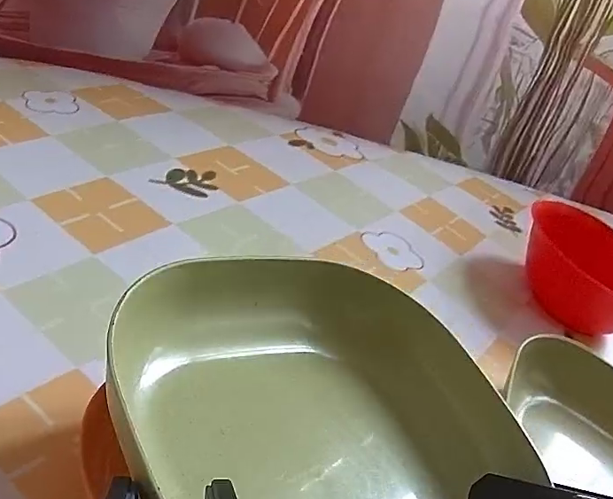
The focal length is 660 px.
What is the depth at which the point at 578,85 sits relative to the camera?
752 mm

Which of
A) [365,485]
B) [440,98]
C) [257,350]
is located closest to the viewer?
[365,485]

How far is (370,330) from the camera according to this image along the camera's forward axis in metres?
0.24

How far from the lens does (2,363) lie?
24.5 cm

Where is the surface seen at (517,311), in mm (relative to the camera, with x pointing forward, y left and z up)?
(432, -144, -38)

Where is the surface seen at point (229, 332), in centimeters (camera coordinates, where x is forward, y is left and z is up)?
(21.7, 2.5, -2.7)

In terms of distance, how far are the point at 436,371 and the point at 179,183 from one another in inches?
8.83

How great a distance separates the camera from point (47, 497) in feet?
0.68

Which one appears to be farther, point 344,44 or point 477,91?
point 477,91

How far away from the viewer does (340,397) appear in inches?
8.76

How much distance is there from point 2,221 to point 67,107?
149mm

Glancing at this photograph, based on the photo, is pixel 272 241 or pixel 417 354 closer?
pixel 417 354

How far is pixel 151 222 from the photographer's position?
359mm

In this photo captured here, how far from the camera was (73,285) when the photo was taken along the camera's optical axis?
29.7 cm

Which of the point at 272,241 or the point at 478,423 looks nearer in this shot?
the point at 478,423

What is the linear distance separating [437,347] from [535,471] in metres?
0.06

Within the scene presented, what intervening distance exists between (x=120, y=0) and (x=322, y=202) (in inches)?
11.14

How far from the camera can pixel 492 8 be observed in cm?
67.0

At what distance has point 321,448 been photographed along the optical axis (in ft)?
0.66

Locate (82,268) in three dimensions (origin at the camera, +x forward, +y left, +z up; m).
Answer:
(0.309, 0.108, -0.008)

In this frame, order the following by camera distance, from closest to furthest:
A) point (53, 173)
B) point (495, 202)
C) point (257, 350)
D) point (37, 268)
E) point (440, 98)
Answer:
1. point (257, 350)
2. point (37, 268)
3. point (53, 173)
4. point (495, 202)
5. point (440, 98)

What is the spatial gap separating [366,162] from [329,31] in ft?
0.62

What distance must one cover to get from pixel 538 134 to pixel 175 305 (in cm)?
68.7
